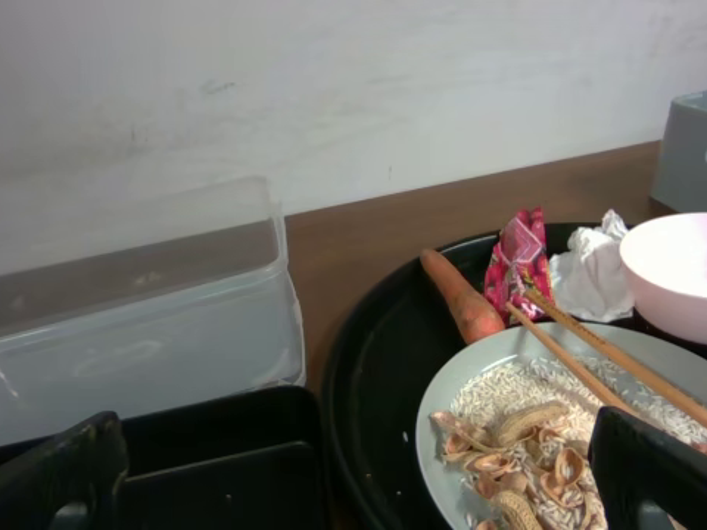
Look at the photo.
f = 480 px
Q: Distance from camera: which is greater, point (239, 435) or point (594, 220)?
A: Point (594, 220)
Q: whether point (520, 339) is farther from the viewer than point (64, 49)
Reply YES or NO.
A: NO
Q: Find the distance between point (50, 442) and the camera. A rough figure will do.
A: Approximately 78mm
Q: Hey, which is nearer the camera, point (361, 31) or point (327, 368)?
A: Point (327, 368)
